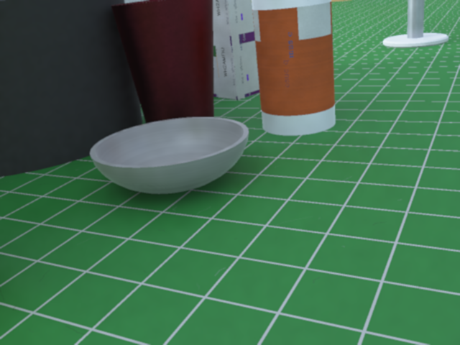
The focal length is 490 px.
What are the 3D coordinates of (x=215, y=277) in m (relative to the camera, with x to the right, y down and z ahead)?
(-0.006, 0.043, 0.200)

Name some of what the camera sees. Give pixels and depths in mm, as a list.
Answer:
- bowl [171,149]: 336 mm

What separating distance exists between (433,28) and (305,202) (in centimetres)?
70.1

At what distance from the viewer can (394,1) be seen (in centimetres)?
151.2

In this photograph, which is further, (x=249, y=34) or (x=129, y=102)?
(x=249, y=34)

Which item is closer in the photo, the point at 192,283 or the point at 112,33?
the point at 192,283

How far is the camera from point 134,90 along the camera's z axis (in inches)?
16.51

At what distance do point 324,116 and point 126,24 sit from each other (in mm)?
157

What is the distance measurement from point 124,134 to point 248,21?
0.705ft

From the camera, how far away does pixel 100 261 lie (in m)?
0.223

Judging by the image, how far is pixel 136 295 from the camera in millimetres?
195

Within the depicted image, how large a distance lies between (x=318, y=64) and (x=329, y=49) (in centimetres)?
1.5

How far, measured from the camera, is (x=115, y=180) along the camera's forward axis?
0.272 metres

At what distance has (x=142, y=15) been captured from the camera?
0.342 m

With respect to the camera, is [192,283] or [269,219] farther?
[269,219]

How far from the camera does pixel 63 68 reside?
0.345 m

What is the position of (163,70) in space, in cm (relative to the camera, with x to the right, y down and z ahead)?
(-4.8, -7.4, 35.9)

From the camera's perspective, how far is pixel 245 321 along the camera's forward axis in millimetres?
173
